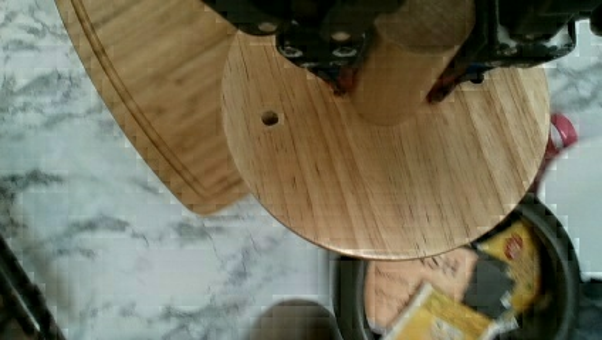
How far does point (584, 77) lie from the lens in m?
0.412

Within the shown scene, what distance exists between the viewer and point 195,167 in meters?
0.405

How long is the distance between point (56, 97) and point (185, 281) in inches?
8.66

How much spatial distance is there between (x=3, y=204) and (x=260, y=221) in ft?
0.830

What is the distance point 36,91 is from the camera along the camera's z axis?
431mm

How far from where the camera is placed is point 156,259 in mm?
424

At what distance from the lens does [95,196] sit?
0.426 metres

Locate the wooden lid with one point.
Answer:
[386, 170]

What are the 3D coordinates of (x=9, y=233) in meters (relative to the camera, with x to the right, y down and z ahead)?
(-0.292, 0.066, 0.428)

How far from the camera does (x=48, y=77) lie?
0.431 metres

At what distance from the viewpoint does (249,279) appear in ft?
1.383

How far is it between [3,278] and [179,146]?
172 millimetres

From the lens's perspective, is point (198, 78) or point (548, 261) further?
point (198, 78)

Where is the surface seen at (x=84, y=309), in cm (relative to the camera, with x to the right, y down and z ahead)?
(-21.6, 14.0, 42.5)

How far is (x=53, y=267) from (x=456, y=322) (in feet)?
1.219

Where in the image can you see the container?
(453, 282)

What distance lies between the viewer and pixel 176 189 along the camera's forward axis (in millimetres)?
406

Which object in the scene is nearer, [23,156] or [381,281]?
[381,281]
